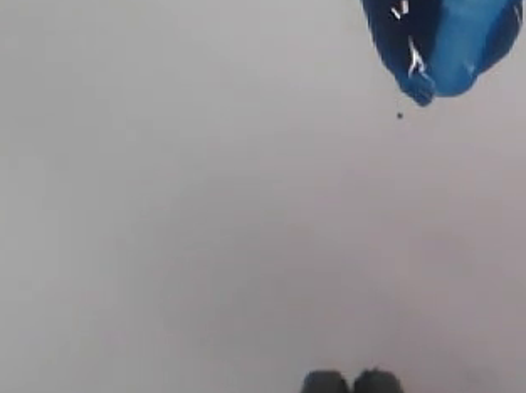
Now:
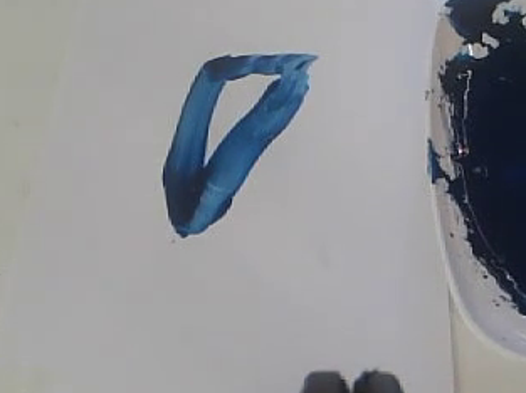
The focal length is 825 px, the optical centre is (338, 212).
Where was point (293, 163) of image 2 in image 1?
out of view
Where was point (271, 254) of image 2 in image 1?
out of view
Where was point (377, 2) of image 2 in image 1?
out of view
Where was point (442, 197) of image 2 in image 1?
out of view
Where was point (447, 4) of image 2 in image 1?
out of view
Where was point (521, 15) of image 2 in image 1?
out of view
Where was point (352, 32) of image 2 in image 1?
out of view
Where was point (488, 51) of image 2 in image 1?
out of view
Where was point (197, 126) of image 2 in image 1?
out of view
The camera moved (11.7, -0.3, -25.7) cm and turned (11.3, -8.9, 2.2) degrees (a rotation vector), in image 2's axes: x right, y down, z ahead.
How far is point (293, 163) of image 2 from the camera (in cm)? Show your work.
Same point in image 1: out of view, so can't triangulate
Estimated depth ~ 43.6 cm
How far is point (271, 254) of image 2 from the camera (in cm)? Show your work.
Same point in image 1: out of view, so can't triangulate
Estimated depth ~ 40.6 cm
